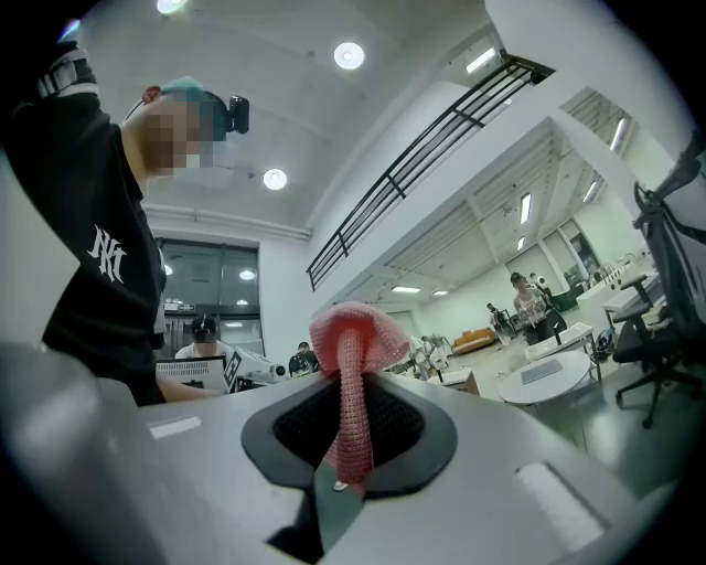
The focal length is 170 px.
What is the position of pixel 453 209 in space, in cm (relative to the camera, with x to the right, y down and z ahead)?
(170.3, -129.1, 239.5)

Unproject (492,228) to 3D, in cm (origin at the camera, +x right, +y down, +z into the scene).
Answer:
(331.0, -134.8, 313.5)

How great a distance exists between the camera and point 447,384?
5.654ft

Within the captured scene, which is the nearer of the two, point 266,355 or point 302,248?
point 266,355

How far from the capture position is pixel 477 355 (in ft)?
15.597

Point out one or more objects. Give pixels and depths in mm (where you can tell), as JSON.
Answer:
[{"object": "cloth", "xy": [356, 337], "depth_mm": 101}, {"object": "table", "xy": [543, 386]}]

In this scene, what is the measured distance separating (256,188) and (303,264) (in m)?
2.437

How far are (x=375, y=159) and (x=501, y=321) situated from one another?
5928mm

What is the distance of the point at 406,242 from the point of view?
2.447 meters

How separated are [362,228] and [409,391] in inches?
132.11

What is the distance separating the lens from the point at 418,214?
2.099m

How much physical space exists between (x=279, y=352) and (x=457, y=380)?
10.864 feet

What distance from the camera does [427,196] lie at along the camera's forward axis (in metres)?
1.993

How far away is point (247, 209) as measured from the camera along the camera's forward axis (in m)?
3.898

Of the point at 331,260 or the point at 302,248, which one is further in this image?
the point at 302,248

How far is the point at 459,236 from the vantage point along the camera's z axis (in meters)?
3.166

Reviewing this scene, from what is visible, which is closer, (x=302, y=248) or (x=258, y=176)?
(x=258, y=176)

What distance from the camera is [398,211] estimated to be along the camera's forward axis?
235.2 cm
